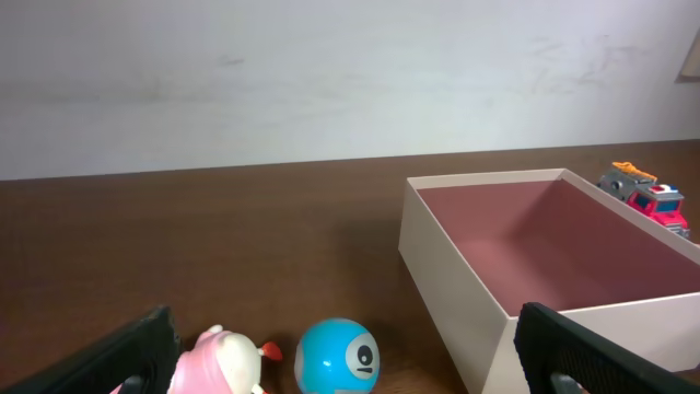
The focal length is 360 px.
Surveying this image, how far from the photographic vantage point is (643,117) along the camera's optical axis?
74.8 cm

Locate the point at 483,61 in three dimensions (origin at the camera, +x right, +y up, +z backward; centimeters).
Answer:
(23.1, 23.6, -61.4)

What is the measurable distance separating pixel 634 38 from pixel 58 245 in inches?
37.97

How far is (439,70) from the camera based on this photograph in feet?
1.984

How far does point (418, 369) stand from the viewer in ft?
0.916

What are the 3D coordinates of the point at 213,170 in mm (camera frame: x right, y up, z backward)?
(-227, 46, -587)

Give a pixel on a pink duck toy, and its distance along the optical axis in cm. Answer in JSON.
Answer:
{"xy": [224, 364], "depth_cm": 22.8}

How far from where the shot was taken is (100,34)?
47.9 cm

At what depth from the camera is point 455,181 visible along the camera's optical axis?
1.254 feet

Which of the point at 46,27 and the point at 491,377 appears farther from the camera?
the point at 46,27

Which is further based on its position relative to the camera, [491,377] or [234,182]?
[234,182]

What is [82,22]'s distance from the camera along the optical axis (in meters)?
0.470

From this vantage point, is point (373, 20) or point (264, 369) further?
point (373, 20)

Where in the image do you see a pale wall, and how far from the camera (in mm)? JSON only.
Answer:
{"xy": [329, 77], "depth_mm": 571}

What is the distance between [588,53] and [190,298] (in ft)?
2.494

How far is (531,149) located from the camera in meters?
0.720

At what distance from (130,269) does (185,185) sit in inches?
7.64

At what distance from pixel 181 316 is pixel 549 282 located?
0.364m

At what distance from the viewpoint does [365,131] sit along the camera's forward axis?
630 mm

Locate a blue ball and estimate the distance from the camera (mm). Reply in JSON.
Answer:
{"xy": [337, 356], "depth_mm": 225}
